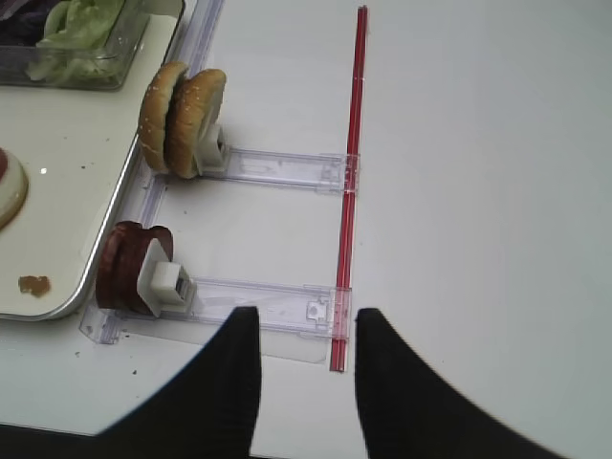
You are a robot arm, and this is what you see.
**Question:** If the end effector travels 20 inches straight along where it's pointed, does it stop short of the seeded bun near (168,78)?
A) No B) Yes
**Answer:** A

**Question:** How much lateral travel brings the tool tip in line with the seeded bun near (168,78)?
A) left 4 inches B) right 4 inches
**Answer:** A

